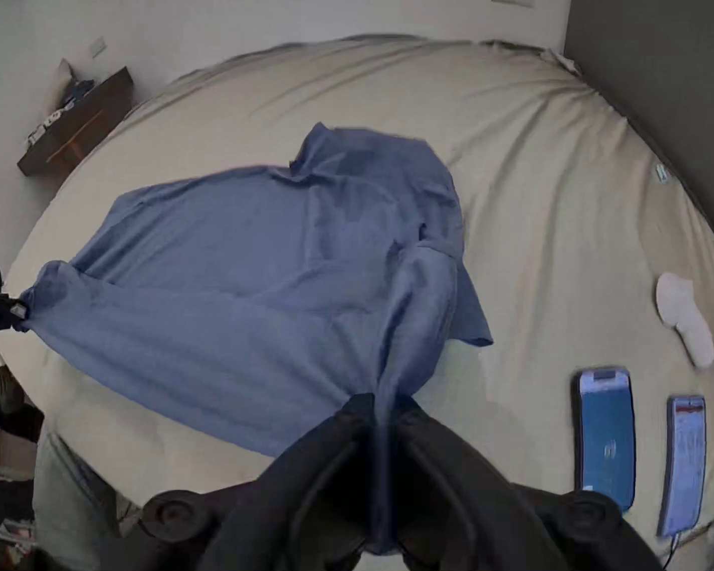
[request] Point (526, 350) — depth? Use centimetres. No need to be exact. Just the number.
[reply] 23
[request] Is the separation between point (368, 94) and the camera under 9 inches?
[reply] no
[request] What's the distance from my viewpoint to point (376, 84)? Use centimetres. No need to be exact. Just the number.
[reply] 57
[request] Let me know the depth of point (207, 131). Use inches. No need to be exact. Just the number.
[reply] 22
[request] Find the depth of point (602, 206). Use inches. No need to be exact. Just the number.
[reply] 12
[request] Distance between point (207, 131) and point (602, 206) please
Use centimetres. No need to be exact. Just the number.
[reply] 80
